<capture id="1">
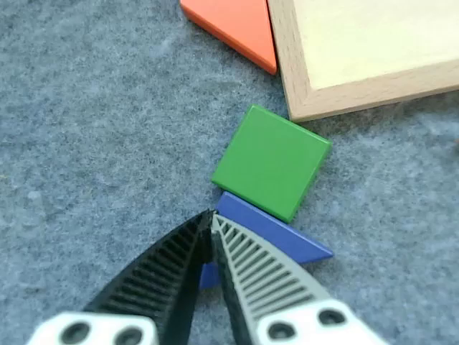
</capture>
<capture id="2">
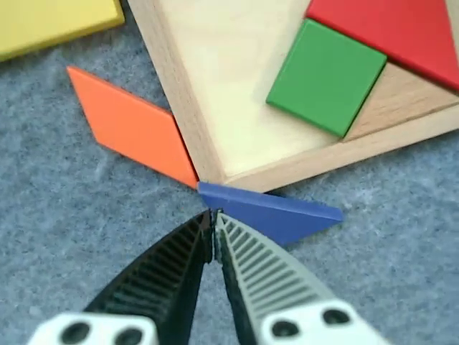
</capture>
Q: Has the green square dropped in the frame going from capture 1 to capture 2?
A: No.
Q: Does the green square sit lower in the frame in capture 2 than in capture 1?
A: No.
